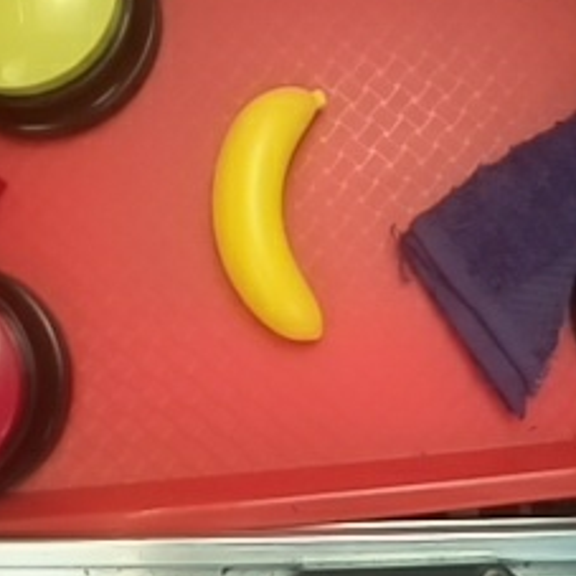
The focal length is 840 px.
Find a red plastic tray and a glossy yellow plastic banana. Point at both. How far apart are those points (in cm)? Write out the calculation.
Red plastic tray: at (326, 455), depth ≈ 29.3 cm
Glossy yellow plastic banana: at (267, 214), depth ≈ 27.9 cm
Gap in the image plane ≈ 8.4 cm
Depth gap = 29.3 - 27.9 = 1.4 cm
Straight-line distance = √(gap in the image plane² + depth gap²) = √(8.4² + 1.4²) = 8.5 cm
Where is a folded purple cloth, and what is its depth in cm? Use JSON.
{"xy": [529, 227], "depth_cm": 28.8}
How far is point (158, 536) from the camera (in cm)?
28.3
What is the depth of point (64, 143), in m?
0.30
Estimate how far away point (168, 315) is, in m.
0.29
